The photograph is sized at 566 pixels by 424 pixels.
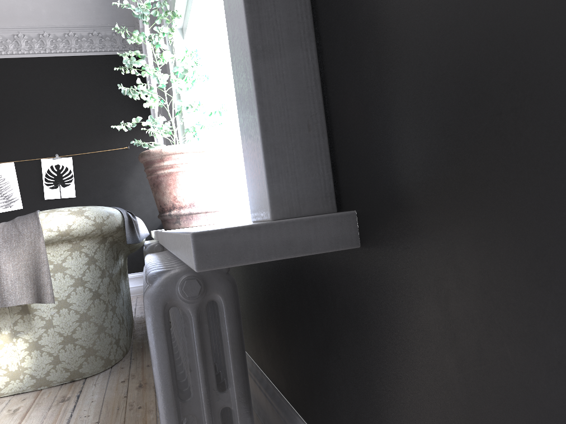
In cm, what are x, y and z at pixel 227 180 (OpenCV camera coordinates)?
(-29, -17, 261)

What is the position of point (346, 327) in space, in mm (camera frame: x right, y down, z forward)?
(129, 235, 1004)

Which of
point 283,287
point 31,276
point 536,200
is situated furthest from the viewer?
point 31,276

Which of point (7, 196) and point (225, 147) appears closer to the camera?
point (225, 147)

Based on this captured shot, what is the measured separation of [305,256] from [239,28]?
1.78 feet

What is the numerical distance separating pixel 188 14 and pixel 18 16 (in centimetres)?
551

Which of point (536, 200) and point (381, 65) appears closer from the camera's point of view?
point (536, 200)

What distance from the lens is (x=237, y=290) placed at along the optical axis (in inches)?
52.8

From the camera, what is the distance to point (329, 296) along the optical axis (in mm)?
1077

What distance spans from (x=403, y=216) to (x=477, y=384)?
249 millimetres

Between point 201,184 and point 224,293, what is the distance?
857 millimetres

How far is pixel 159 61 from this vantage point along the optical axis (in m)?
2.38

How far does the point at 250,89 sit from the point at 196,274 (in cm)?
55

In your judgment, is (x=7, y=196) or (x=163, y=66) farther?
(x=7, y=196)

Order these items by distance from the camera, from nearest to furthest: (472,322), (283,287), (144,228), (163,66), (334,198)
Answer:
1. (472,322)
2. (334,198)
3. (283,287)
4. (163,66)
5. (144,228)

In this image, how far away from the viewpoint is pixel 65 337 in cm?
320

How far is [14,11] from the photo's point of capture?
6.38 metres

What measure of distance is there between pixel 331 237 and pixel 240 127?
36 centimetres

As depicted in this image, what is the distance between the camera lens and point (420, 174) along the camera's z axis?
0.67 m

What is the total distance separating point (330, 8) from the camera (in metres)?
0.89

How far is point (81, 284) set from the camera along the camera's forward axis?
3290 millimetres

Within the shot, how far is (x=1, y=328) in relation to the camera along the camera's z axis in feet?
10.1

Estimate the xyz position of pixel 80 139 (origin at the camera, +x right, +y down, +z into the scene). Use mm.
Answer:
(-2888, -1027, 7089)
